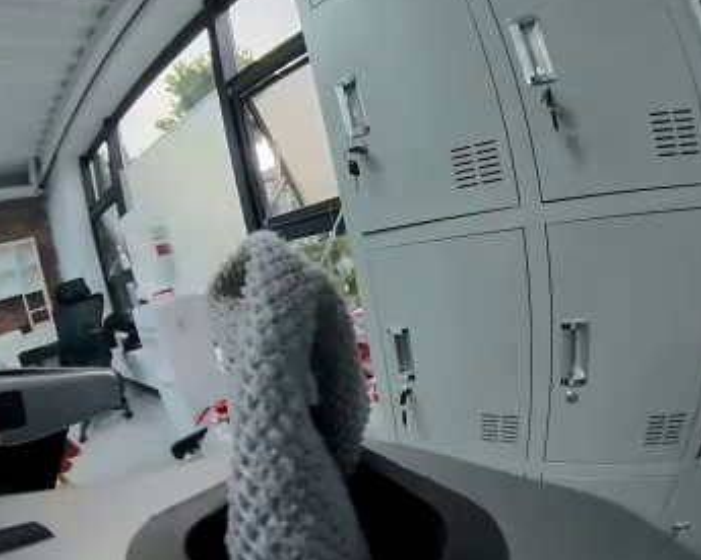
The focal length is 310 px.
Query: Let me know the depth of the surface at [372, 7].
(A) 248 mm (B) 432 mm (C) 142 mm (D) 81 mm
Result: (B)
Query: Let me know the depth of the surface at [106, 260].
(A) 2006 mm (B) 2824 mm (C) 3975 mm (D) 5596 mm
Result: (B)
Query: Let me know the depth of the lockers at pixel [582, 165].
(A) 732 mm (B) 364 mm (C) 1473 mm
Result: (B)
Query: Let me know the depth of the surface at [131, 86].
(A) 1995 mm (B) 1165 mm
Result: (A)
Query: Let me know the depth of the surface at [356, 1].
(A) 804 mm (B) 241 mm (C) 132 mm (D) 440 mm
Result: (D)
